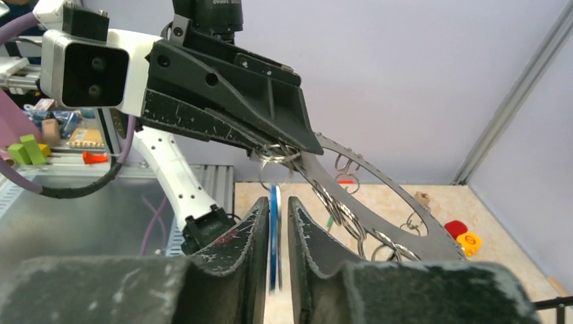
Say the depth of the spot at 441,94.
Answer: 741 mm
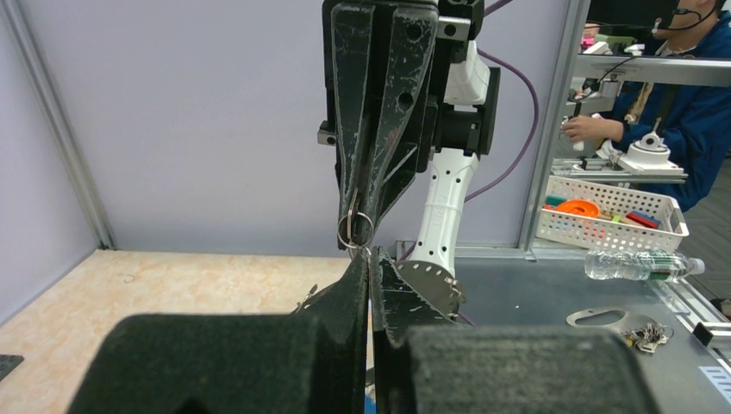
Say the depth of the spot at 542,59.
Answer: 687 mm
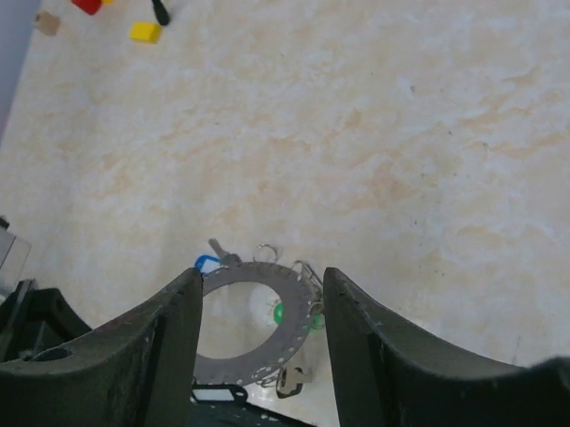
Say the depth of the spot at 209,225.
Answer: 443 mm
